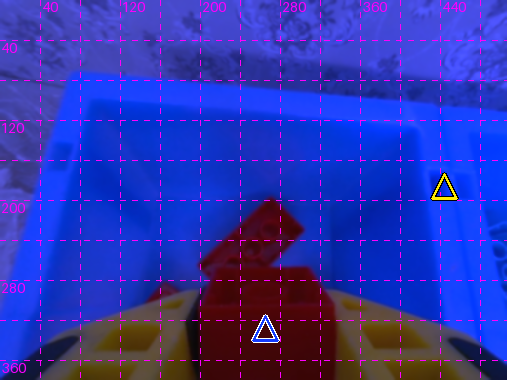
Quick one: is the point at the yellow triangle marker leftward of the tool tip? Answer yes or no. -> No
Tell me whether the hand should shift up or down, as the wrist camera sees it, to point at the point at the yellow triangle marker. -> Up
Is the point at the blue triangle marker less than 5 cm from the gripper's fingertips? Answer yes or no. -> Yes
